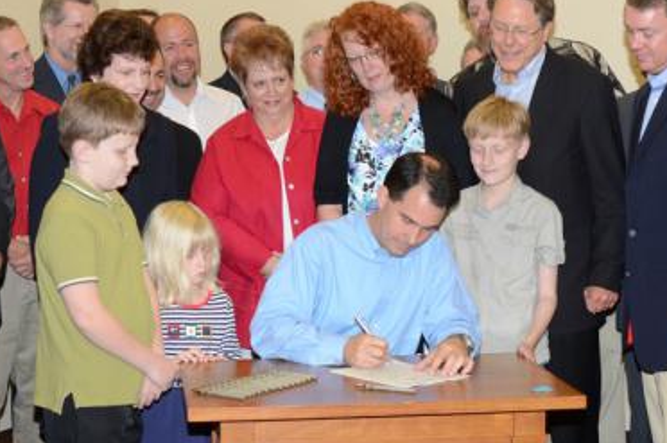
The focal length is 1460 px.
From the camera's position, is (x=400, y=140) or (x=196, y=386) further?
(x=400, y=140)

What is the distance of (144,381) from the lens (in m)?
4.15

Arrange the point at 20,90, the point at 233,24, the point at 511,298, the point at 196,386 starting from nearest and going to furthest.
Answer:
the point at 196,386 < the point at 511,298 < the point at 20,90 < the point at 233,24

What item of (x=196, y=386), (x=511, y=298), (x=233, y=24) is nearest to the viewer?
(x=196, y=386)

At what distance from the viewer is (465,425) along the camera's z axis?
12.5 ft

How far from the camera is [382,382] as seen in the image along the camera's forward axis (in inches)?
152

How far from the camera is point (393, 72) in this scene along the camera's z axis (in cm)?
481

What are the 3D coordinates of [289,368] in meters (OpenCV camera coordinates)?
(-0.12, 0.42, 4.17)

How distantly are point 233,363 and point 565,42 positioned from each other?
268cm

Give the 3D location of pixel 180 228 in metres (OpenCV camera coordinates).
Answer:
(-0.47, 0.02, 4.51)

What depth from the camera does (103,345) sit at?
4.01 meters

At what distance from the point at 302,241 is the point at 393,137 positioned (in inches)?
26.6

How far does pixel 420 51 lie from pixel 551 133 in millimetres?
515

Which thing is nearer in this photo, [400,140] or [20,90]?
[400,140]

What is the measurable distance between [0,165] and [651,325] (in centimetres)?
246

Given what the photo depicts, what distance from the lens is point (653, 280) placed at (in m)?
4.49

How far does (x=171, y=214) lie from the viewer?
4.54 metres

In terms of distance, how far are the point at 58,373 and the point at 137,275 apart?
35 centimetres

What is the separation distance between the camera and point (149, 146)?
5111 mm

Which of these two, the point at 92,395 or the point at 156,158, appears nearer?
the point at 92,395

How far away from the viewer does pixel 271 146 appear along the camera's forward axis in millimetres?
5144

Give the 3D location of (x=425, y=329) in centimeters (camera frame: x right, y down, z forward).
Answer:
(28, 33, 445)

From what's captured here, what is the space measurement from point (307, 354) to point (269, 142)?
114 centimetres
